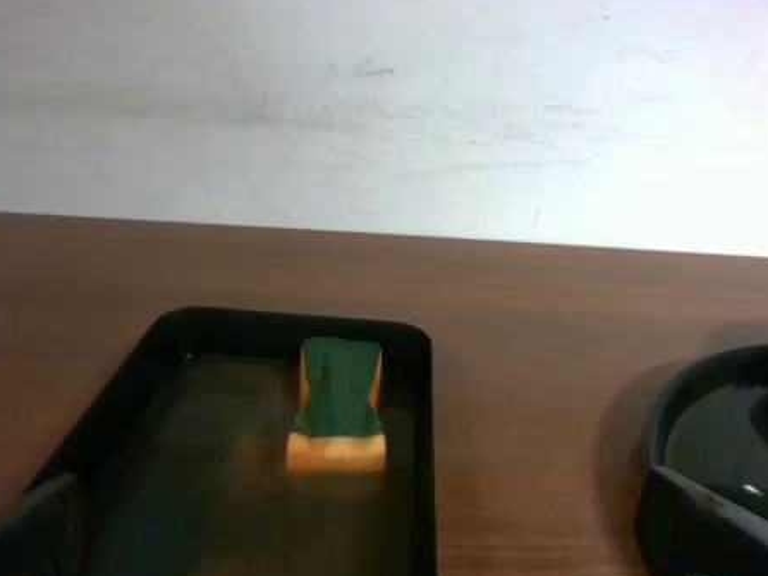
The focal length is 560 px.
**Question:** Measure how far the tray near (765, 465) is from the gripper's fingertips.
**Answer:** Right now, the tray near (765, 465) is 0.345 metres from the gripper tips.

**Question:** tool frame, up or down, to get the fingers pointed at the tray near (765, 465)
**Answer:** In the tool frame, the vertical direction toward the tray near (765, 465) is down.

